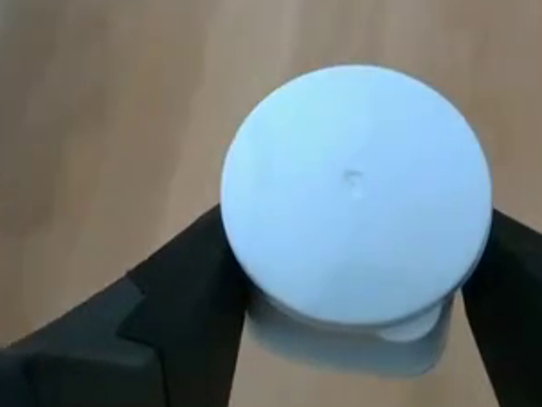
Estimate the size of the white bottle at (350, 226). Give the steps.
True size ~ 4.9 cm
Edges: (323, 364), (382, 69)
Apparent size = sqrt((382 - 323)**2 + (364 - 69)**2) = 301 px
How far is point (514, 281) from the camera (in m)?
0.080
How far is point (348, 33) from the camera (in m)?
0.313
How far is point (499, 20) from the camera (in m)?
0.302
